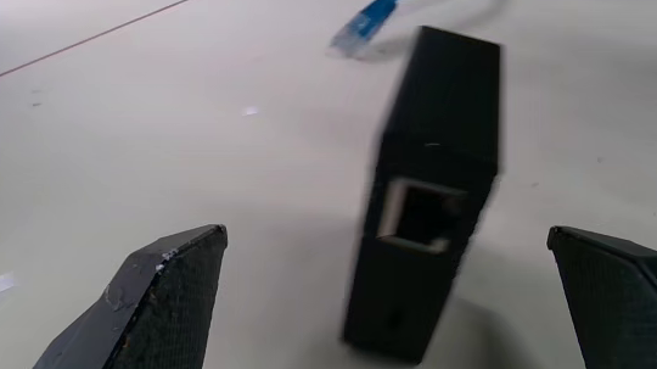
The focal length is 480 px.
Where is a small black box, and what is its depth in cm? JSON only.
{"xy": [437, 161], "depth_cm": 7.9}
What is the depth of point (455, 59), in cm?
10.3
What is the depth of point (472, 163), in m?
0.077
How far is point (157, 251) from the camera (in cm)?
7.8
